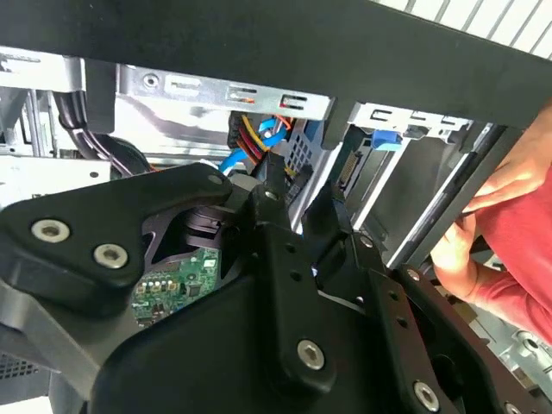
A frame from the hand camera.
If I'm looking through this camera, how far away is point 310,20, in centimetres? No need to be exact. Digits only. -> 12
How far away from the viewer does point 461,376 sit, in centimetres? No need to be exact. Digits only. -> 9
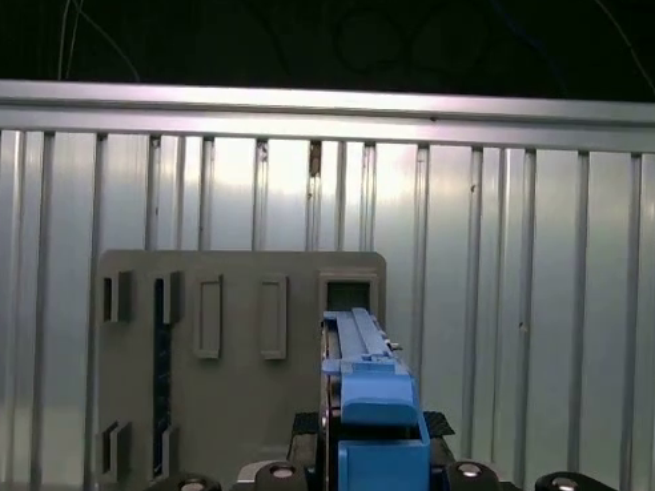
If I'm looking through this camera, how far away is point 549,346, in centimetres? No need to be exact. Digits only. -> 39
How far away from the viewer does point 167,52 sit, in centimetres? No need to be exact. Digits only. -> 122
